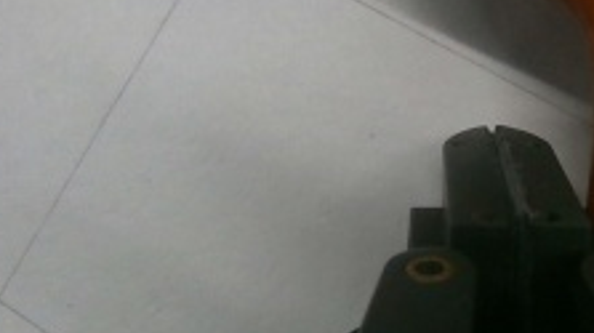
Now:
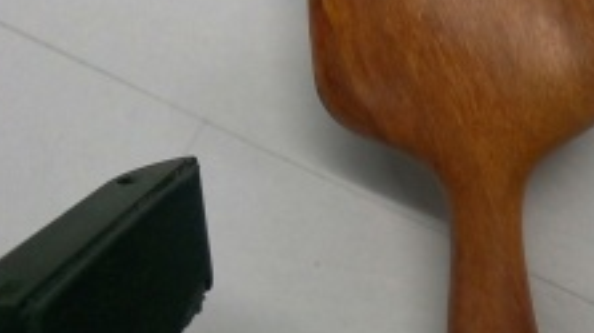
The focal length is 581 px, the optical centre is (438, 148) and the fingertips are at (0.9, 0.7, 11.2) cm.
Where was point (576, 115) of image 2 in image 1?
out of view
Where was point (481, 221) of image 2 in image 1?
out of view
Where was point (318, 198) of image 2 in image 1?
[377, 43]
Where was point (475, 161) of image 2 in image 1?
out of view
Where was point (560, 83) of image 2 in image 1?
out of view
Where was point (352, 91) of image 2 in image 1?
out of view
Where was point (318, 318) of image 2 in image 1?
[371, 207]
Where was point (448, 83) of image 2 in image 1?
out of view
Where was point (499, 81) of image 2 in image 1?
out of view
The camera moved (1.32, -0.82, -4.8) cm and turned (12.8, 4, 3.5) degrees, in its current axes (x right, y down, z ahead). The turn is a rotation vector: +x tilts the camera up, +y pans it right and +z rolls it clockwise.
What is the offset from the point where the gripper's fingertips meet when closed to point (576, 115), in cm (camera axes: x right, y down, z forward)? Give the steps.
In image 1: out of view, so can't triangulate
Depth ≈ 13.5 cm
Right of the camera = (x - centre x) * depth / focal length = (576 - 438) * 13.5 / 581 = 3.2 cm
Down from the camera = (y - centre y) * depth / focal length = (115 - 148) * 13.5 / 581 = -0.8 cm
Offset = (right, down, depth) - fingertips = (3.2, -0.8, 13.5) - (0.9, 0.7, 11.2) = (2.3, -1.5, 2.3) cm
Between the fingers? no
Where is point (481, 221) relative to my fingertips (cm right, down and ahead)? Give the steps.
In image 1: out of view, so can't triangulate
Depth ≈ 13.0 cm
Right of the camera = (x - centre x) * depth / focal length = (481 - 438) * 13.0 / 581 = 1.0 cm
Down from the camera = (y - centre y) * depth / focal length = (221 - 148) * 13.0 / 581 = 1.6 cm
Offset = (right, down, depth) - fingertips = (1.0, 1.6, 13.0) - (0.9, 0.7, 11.2) = (0.1, 0.9, 1.8) cm
Between the fingers? maybe
